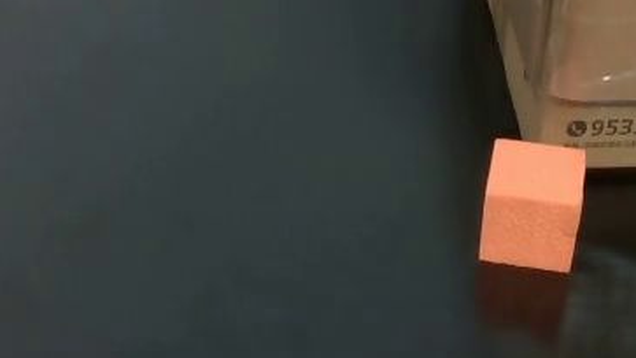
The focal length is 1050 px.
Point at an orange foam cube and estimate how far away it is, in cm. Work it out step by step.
Pixel: (535, 186)
Edges: (524, 268), (541, 144)
Size in pixels = sqrt((541 - 524)**2 + (268 - 144)**2) = 125 px
Real size ~ 5.1 cm
Distance from the camera = focal length * real size / size in pixels = 1050 * 5.1 / 125 = 42.8 cm
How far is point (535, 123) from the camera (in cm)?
46.5
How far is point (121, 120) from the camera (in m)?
0.509
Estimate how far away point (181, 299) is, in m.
0.417
